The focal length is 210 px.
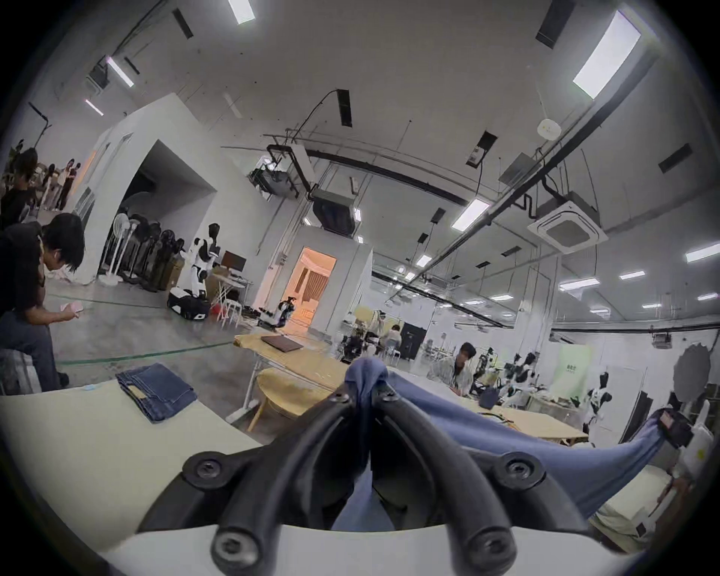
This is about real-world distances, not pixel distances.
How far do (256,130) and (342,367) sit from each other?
25.030ft

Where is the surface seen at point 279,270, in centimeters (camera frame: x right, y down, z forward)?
(-240.4, -55.3, 610.1)

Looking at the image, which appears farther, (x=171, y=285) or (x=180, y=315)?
(x=171, y=285)

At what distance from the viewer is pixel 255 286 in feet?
17.701

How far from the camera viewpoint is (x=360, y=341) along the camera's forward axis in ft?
8.392

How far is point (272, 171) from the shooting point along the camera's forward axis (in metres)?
4.481

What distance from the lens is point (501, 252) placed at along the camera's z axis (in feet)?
23.506

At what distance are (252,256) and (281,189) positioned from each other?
2041 mm

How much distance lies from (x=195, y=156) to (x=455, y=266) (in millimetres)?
9955

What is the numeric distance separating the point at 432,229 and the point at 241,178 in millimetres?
6851

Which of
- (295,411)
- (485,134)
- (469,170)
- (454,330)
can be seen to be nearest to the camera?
(295,411)

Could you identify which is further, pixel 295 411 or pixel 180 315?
pixel 180 315

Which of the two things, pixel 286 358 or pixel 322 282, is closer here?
pixel 286 358

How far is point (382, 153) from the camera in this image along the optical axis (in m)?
5.049

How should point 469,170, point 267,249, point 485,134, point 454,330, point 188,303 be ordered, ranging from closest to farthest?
1. point 188,303
2. point 485,134
3. point 469,170
4. point 267,249
5. point 454,330

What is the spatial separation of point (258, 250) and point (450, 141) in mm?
5613

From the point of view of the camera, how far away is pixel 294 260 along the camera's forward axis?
6.215 m

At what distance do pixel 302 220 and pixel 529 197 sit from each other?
595.1 cm

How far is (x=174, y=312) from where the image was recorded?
8.211ft

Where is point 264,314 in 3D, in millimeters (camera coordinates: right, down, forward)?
(-1577, 420, 3286)

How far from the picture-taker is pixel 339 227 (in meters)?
5.883

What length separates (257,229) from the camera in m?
5.423

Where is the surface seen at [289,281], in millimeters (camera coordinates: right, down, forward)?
(-2121, -204, 6168)
